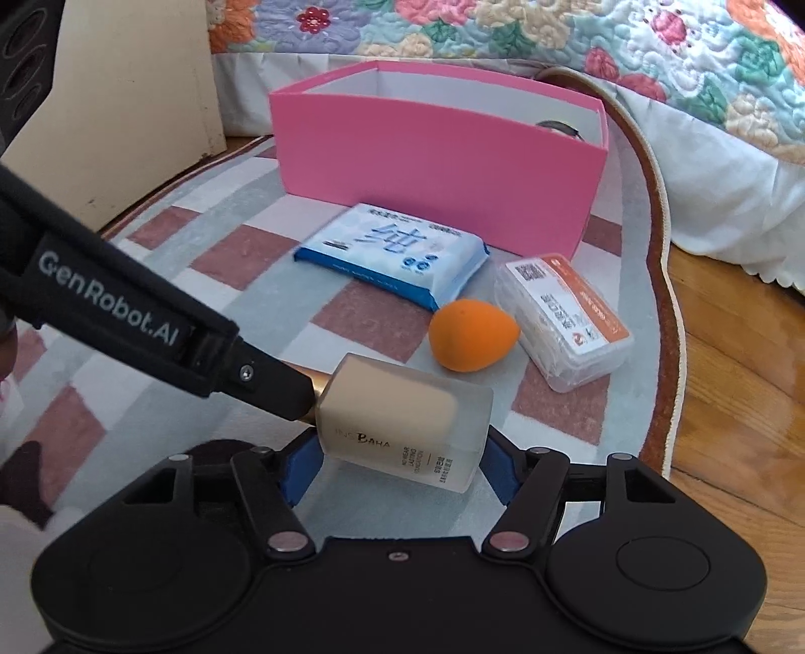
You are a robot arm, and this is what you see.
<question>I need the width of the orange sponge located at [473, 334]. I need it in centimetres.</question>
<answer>4.6 cm, roughly.</answer>
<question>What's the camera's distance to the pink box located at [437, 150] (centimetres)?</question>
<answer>Roughly 24.3 cm from the viewpoint.</answer>
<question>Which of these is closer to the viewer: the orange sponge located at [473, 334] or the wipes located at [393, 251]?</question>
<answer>The orange sponge, by the look of it.</answer>
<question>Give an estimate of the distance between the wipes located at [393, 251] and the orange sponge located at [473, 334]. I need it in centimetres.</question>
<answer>9.0 cm or so.</answer>
